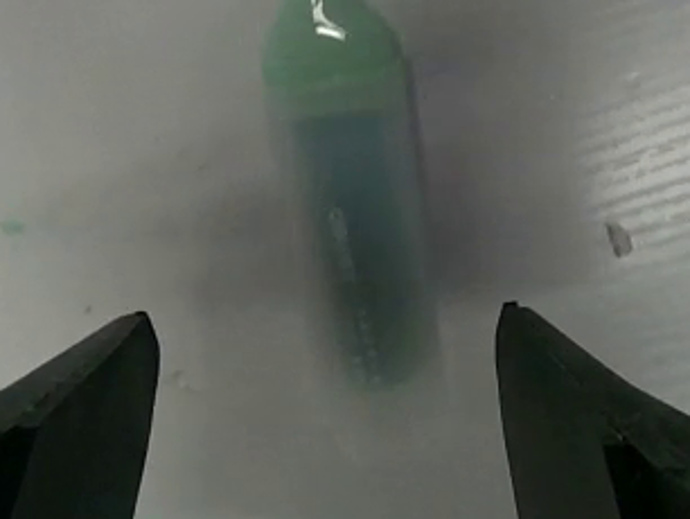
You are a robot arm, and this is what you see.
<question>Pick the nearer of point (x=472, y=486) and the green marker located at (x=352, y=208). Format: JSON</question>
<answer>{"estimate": "green marker located at (x=352, y=208)"}</answer>
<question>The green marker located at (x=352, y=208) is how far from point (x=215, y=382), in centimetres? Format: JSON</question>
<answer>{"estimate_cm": 5.1}</answer>
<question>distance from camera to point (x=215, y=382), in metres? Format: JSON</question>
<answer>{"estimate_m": 0.188}</answer>
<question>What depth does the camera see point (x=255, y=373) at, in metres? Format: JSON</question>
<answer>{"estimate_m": 0.186}</answer>
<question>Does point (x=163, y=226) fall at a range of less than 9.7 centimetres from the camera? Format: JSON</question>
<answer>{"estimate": false}</answer>
